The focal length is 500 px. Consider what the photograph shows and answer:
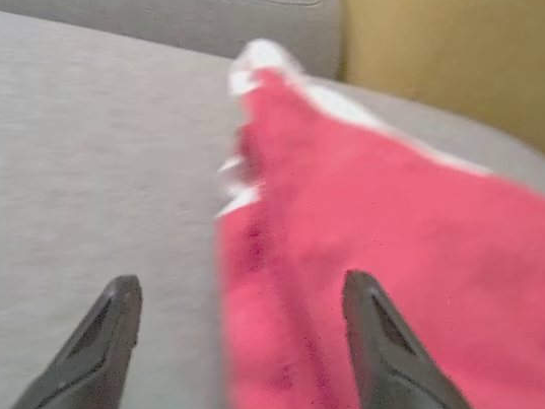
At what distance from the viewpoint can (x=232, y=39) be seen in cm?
42.6

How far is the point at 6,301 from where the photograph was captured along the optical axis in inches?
5.22

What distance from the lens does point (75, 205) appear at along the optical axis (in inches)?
6.51

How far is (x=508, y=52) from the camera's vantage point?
0.402 m

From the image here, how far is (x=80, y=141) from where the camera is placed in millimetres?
191

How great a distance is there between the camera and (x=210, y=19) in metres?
0.416

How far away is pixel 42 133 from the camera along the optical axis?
0.614ft

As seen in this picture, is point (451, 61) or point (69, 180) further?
point (451, 61)

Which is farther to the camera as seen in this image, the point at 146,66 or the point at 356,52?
the point at 356,52

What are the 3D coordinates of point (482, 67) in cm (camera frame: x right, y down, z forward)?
(16.3, -10.6, 41.3)

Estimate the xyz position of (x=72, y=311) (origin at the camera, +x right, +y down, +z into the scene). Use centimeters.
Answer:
(-5.7, 3.0, 13.7)

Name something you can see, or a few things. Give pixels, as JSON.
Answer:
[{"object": "flat red garment", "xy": [476, 299]}]

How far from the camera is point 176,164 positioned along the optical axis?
19.7 cm

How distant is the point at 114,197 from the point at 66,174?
20 mm

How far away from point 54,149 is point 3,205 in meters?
0.034

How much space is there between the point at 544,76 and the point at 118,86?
34.2cm

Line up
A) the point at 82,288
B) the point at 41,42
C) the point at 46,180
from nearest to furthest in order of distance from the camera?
the point at 82,288 < the point at 46,180 < the point at 41,42
